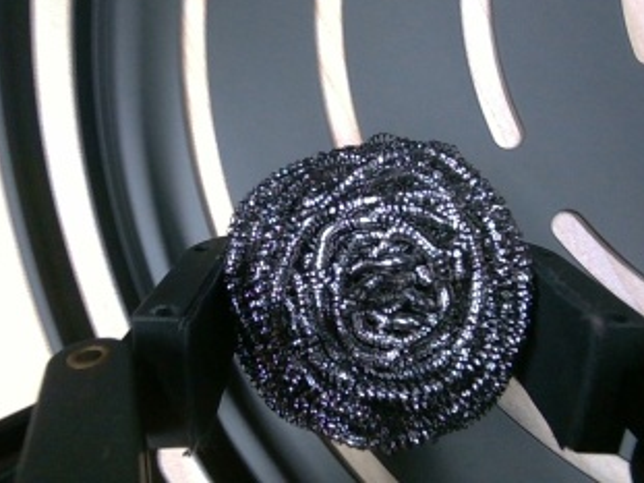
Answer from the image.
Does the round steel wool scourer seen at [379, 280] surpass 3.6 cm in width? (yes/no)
Yes
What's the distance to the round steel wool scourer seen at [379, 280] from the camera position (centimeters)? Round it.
Estimated at 6 cm.
